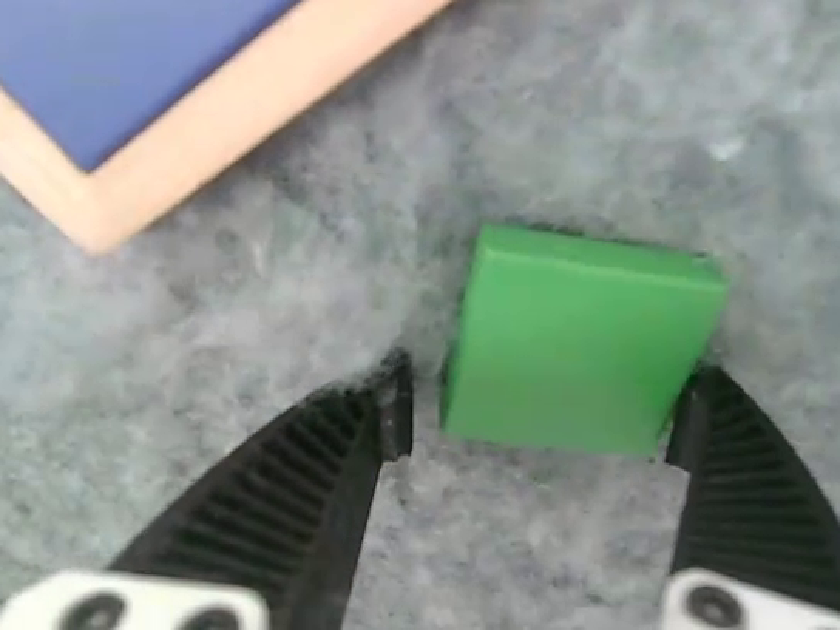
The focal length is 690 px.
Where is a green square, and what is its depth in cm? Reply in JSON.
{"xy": [584, 335], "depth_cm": 10.1}
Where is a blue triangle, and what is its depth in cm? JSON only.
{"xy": [99, 3], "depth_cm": 8.2}
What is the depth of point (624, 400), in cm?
10.7
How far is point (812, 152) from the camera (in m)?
0.094
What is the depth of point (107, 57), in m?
0.085
